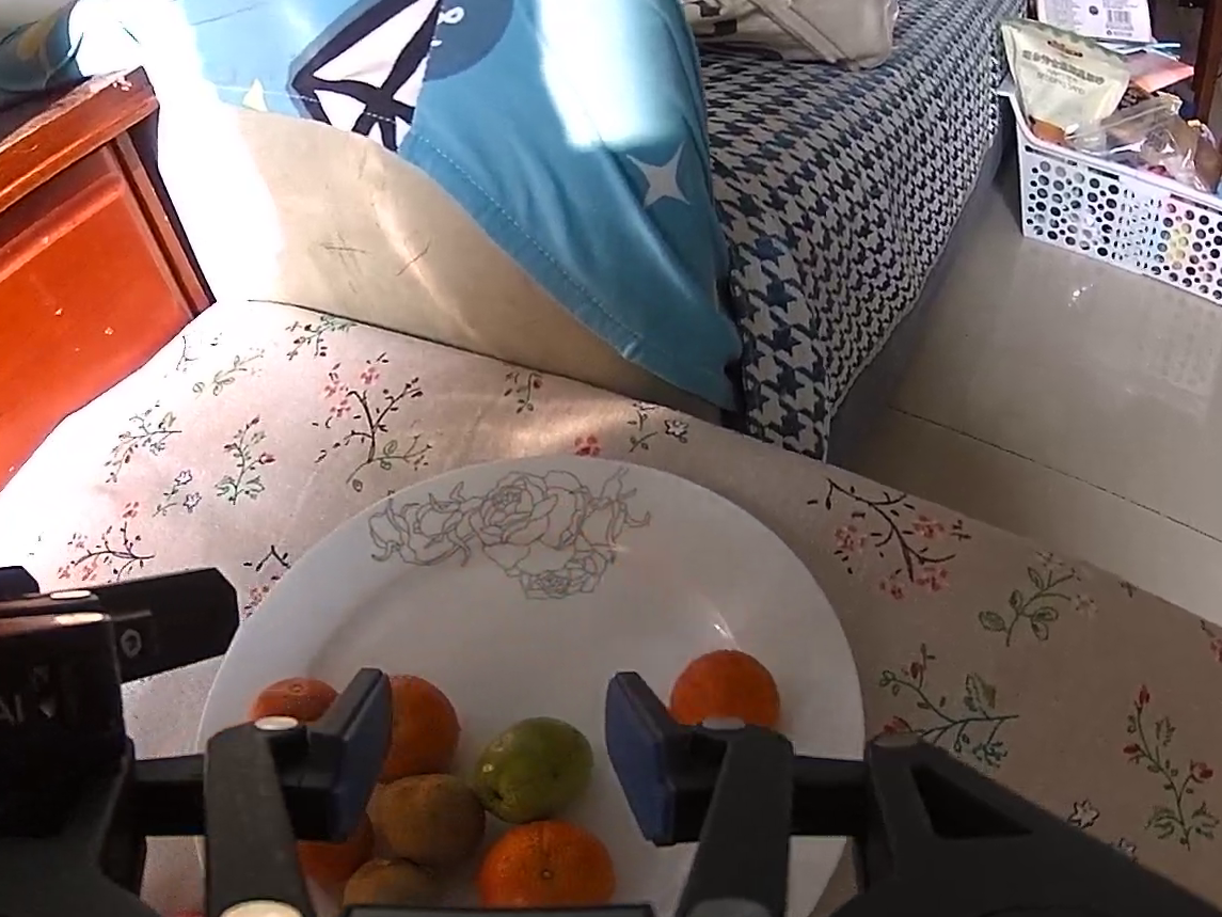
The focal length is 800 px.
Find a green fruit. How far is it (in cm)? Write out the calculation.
Location: (535, 770)
Edge pixels: (480, 797), (588, 743)
Size in pixels = √((588 - 480)² + (797 - 743)²) = 121 px
Physical size ≈ 3.2 cm
Depth = focal length · physical size / size in pixels = 800 · 3.2 / 121 = 21.2 cm
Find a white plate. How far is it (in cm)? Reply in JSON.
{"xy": [559, 575], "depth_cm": 26.5}
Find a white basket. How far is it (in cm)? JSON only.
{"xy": [1146, 202], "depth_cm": 69.2}
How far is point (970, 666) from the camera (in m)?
0.206
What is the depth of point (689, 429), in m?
0.293
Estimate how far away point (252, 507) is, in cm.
33.6
